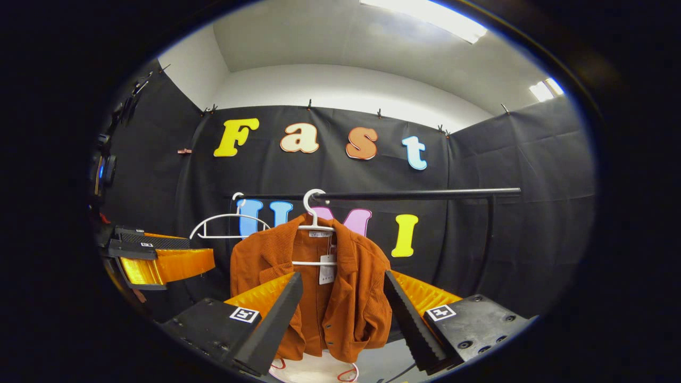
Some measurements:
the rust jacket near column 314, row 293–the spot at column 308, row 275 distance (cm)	6.4
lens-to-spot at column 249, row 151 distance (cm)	87.2
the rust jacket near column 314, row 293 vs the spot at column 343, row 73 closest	rust jacket near column 314, row 293
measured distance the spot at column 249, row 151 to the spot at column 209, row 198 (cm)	39.9
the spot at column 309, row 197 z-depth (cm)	38.8
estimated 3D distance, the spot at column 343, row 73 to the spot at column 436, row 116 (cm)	129.2
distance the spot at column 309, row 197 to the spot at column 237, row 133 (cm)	89.2
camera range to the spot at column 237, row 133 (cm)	86.8
